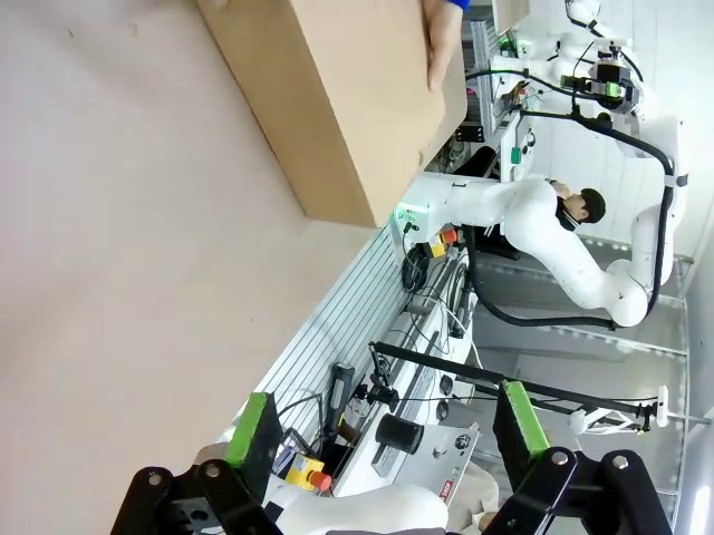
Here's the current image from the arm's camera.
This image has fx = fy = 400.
- larger camera distance the point at (507, 445) or the point at (119, 276): The point at (119, 276)
- measured distance the point at (137, 83) to the point at (261, 243): 8.7 inches
- distance camera to the point at (142, 507): 3.1 inches
